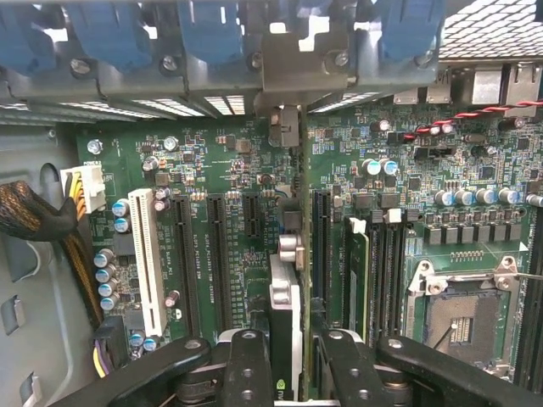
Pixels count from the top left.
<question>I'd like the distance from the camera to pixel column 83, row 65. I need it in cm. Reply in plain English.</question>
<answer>Close to 7.6 cm.</answer>
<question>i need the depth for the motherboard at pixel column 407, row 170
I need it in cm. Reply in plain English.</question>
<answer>I'd estimate 20.0 cm.</answer>
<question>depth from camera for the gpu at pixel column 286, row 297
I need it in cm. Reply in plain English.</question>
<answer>12.5 cm, roughly.</answer>
